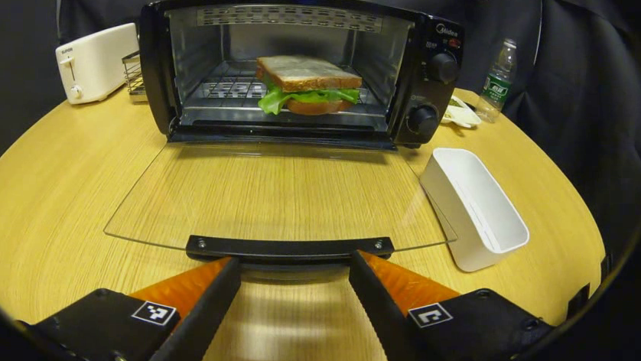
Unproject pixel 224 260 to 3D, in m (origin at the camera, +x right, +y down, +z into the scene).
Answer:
(-0.057, 0.057, 0.134)

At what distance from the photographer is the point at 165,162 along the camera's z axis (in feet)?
0.73

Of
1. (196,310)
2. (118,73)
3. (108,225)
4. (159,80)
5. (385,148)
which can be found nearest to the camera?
(196,310)

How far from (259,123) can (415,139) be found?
6.95 inches

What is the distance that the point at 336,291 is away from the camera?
15.8 cm

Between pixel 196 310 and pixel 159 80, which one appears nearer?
pixel 196 310

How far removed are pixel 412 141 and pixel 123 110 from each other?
0.44m

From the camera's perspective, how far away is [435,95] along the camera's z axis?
0.22 m

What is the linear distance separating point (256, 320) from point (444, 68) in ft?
0.91

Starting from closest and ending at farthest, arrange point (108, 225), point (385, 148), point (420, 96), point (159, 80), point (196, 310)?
point (196, 310) < point (108, 225) < point (159, 80) < point (420, 96) < point (385, 148)

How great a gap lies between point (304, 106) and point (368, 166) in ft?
0.32

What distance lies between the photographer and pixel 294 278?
0.15 metres

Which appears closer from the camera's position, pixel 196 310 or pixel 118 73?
pixel 196 310

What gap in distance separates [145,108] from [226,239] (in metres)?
0.32

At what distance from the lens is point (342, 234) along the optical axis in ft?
0.63

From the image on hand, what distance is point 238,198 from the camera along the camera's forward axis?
206 mm

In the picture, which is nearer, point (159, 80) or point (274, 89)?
point (159, 80)

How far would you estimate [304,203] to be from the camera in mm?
212

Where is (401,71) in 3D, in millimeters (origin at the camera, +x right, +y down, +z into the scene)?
(82, -118, 207)

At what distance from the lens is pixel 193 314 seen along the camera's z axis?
0.244ft

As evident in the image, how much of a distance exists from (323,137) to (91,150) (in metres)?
0.31

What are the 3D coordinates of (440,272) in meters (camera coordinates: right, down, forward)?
(0.100, 0.089, 0.173)

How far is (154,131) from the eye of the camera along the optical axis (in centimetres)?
26.0
